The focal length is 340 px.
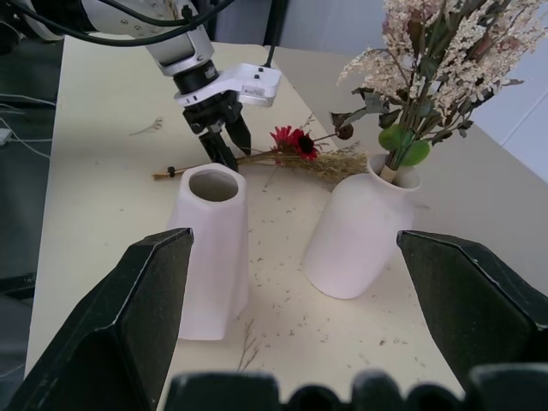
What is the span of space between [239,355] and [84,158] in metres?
0.294

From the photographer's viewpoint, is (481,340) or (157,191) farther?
(157,191)

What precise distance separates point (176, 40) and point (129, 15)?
0.145ft

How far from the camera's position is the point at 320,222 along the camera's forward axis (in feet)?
1.049

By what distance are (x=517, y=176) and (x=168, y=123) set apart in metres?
0.629

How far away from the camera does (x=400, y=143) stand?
0.868 ft

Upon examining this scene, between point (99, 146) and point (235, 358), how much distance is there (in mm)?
310

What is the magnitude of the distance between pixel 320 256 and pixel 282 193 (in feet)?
0.447

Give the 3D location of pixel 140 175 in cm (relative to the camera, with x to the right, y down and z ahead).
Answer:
(-15.3, -3.6, 40.3)

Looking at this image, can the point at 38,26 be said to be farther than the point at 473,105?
Yes

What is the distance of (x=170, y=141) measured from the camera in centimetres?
46.1

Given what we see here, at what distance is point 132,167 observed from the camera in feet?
1.342

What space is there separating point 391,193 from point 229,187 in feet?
0.424

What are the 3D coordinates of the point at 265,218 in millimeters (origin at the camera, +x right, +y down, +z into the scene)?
(-5, 16, 399)

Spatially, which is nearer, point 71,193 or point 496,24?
point 496,24

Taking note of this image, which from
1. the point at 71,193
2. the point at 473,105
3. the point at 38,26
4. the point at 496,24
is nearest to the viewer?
the point at 496,24

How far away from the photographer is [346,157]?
47.7 cm

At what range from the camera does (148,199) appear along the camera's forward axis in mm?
378

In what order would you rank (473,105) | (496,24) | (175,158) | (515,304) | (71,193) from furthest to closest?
(175,158) → (71,193) → (473,105) → (496,24) → (515,304)

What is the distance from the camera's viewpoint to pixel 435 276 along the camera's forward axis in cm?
8.5

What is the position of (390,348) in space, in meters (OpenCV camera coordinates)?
(0.114, 0.136, 0.317)

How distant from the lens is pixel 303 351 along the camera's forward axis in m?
0.295

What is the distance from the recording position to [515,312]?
0.199ft
